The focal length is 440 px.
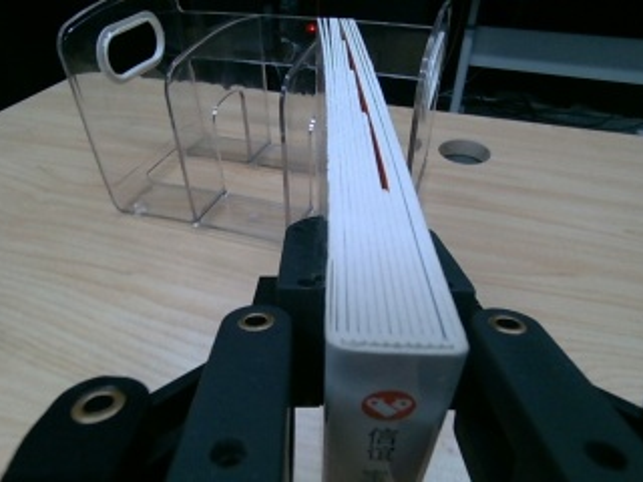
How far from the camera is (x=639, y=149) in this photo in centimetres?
42.8

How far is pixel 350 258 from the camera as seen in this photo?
0.253 feet

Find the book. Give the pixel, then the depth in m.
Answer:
[376,201], 0.092 m

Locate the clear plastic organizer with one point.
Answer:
[197,151]

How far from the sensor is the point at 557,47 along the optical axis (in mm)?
1583

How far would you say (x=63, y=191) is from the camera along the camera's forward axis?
398mm

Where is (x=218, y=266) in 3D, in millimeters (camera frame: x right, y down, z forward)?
(-75, 18, 317)

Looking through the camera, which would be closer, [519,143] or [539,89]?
[519,143]

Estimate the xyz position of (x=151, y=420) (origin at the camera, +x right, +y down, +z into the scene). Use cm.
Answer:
(-2.4, 2.6, 6.2)

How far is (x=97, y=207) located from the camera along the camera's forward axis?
1.234 feet

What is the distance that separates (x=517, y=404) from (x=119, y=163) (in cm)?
36.2

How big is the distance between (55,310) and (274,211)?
0.171 meters

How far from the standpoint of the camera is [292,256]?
88mm

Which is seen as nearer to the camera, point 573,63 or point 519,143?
point 519,143

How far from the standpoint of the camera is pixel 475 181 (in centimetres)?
39.0

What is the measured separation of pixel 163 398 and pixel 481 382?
1.94 inches

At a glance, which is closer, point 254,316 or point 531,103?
point 254,316

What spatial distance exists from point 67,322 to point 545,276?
1.054 feet

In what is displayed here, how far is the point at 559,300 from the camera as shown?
283 mm
